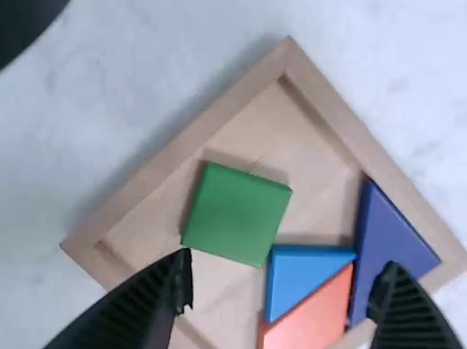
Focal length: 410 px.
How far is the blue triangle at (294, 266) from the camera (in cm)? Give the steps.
True size ≈ 2.6 cm
Opposite edges: (278, 245), (314, 292)
Size in the image = sqrt((314 - 278)^2 + (292 - 245)^2) = 59 px
Depth = focal length * true size / size in the image = 410 * 2.6 / 59 = 18.1 cm
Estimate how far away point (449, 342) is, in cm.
9.0
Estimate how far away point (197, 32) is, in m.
0.158
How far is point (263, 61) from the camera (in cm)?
15.4
